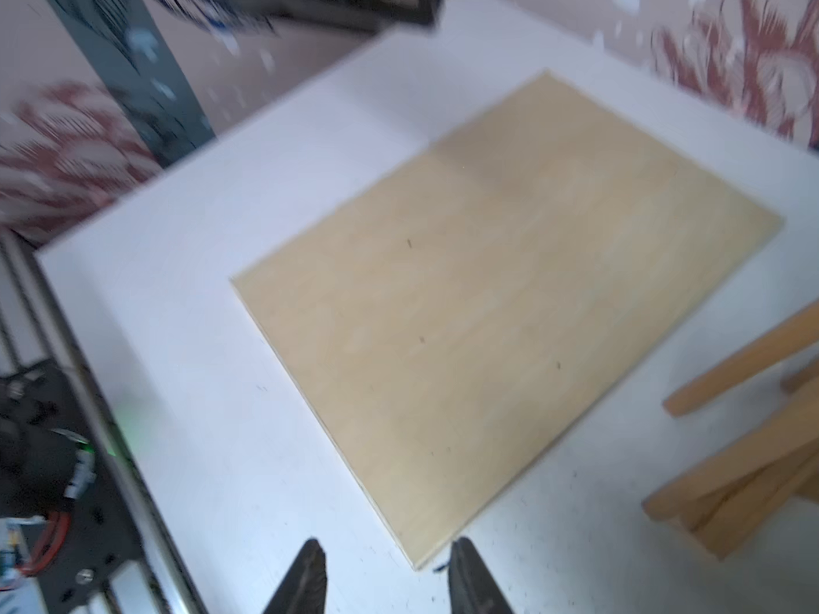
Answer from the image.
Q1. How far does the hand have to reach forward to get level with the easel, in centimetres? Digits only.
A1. 11.6

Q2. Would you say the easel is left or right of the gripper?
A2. right

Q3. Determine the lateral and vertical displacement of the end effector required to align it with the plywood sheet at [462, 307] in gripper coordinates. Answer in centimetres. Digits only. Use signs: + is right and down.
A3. +6.6, +5.0

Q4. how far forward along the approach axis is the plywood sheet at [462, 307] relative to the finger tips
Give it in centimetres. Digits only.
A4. 26.9

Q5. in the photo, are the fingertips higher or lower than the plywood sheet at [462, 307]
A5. lower

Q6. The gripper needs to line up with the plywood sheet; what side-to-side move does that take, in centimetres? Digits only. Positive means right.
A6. +6.6

